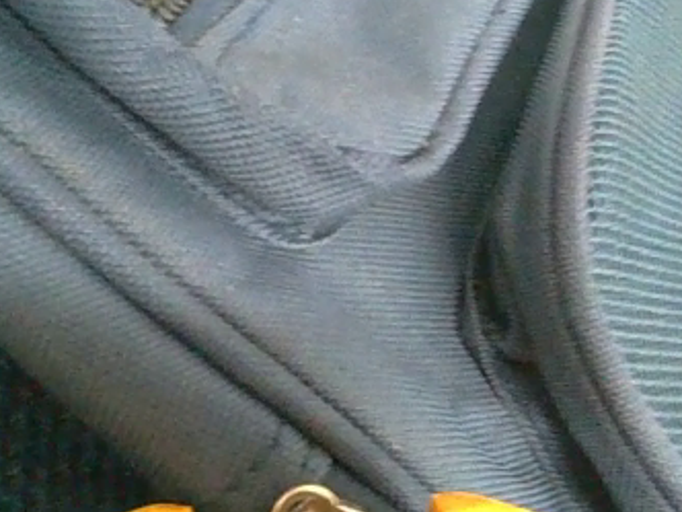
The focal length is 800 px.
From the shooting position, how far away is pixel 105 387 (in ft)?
0.316

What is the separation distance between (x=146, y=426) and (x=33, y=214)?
29 mm

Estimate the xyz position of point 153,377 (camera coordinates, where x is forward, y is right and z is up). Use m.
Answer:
(0.098, -0.023, -0.015)

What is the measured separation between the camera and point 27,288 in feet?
0.303

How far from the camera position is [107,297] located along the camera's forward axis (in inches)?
3.75

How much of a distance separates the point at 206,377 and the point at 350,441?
2.1cm

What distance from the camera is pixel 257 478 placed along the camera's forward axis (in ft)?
0.334

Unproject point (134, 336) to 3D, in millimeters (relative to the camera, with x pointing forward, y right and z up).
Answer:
(97, -25, -10)

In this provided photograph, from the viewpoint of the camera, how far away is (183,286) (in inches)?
3.86

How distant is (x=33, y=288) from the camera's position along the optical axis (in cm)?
9.3

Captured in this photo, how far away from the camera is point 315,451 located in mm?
106

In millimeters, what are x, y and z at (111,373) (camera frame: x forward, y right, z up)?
(96, -28, -14)

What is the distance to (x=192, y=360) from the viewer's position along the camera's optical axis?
0.100 meters

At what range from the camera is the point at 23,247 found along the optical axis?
0.301ft
